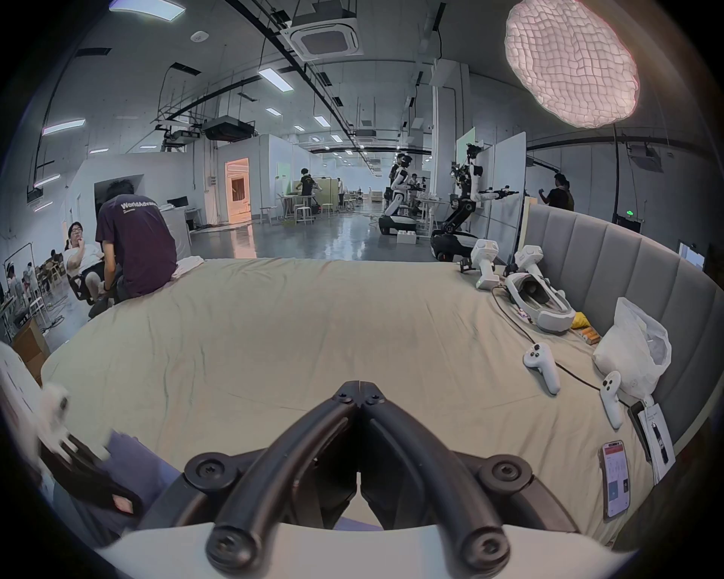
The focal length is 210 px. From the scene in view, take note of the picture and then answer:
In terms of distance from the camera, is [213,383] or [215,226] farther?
[215,226]

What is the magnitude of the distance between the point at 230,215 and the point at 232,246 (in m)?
3.67

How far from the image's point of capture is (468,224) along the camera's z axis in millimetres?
3774

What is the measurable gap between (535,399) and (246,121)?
835.8cm

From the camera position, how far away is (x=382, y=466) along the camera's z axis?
0.216 ft

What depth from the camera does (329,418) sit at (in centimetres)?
7.4

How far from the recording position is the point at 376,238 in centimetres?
379.6

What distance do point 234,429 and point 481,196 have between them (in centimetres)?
275.2

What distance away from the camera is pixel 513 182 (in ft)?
6.71

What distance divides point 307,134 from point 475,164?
6539 millimetres

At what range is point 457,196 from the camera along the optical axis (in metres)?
2.53

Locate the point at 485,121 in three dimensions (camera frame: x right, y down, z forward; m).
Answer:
(3.732, -5.106, 4.425)

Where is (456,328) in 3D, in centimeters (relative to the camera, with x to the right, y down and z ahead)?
(23.8, 9.7, 50.6)

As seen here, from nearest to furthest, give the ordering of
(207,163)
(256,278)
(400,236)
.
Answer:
1. (256,278)
2. (400,236)
3. (207,163)

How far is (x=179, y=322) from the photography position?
1.567ft

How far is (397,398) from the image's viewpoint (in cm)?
32.7

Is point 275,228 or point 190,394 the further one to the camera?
point 275,228

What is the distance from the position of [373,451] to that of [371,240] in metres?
3.74

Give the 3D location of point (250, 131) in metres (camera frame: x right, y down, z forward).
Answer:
(-3.658, -5.187, 5.139)

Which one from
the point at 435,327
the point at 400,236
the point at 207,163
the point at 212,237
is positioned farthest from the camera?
the point at 207,163

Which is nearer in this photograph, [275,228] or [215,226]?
[275,228]

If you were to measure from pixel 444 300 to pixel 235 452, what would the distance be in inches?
25.64

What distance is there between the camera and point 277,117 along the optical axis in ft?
17.06
